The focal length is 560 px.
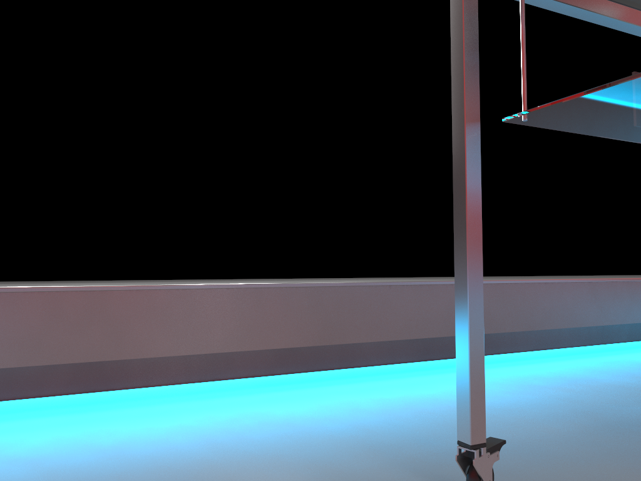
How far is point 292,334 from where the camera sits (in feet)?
4.32

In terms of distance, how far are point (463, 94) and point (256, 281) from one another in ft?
3.56

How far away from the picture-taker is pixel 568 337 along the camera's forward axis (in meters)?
2.02

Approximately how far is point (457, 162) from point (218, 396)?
0.83 metres

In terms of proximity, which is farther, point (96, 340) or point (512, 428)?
point (96, 340)

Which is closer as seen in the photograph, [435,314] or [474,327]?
[474,327]

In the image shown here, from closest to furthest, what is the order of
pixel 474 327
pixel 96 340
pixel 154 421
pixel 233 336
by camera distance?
pixel 474 327
pixel 154 421
pixel 96 340
pixel 233 336

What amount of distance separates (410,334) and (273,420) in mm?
543

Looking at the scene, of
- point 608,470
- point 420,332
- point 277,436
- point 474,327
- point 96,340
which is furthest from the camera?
point 420,332

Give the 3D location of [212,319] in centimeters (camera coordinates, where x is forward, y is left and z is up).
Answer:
(123, 24, -18)

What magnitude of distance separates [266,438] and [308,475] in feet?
0.62

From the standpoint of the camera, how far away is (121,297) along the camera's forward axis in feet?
3.77

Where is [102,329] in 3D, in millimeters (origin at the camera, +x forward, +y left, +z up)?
(1132, 444, -181)

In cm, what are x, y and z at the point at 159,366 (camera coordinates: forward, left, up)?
(137, 40, -31)

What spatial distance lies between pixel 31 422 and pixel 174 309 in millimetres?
335

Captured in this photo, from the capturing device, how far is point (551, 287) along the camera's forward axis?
171 centimetres

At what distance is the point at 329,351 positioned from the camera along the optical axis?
158 centimetres

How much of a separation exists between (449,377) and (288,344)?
45 cm

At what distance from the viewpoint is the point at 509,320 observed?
5.35 feet

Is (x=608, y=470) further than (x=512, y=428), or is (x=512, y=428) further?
(x=512, y=428)

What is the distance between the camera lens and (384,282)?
1439 mm

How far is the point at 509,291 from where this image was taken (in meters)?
1.63

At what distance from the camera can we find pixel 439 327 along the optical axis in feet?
4.97
